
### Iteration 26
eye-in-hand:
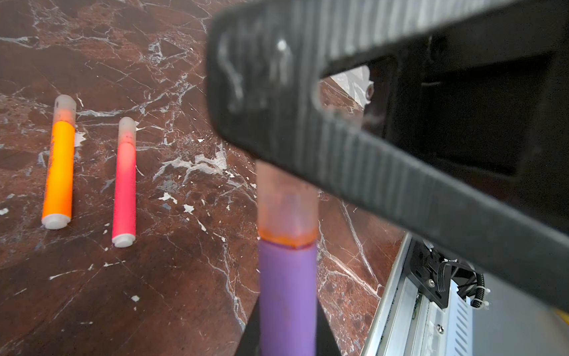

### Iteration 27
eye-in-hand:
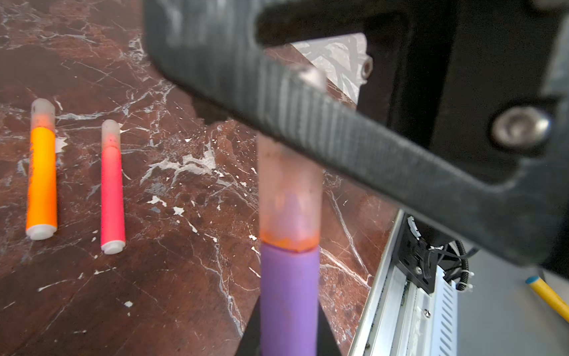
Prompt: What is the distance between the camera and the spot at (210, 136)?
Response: 308 mm

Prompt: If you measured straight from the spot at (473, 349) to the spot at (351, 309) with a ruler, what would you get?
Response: 199 mm

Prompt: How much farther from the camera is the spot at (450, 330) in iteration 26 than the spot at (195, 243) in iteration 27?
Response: 61 mm

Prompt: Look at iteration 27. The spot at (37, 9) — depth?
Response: 299 mm

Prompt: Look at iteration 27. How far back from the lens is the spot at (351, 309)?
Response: 255 mm

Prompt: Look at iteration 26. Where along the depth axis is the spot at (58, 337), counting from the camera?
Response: 148 mm

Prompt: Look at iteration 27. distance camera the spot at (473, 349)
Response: 295 mm

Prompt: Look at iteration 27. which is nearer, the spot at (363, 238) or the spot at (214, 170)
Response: the spot at (214, 170)

